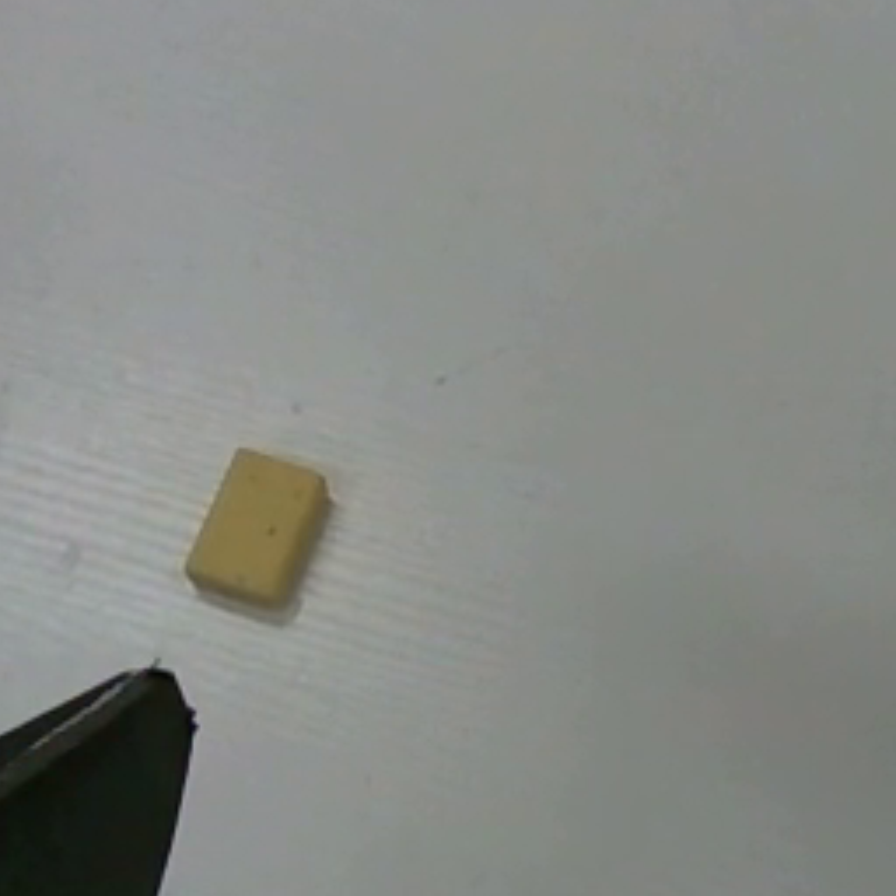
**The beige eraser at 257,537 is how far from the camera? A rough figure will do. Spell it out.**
thirty-one centimetres

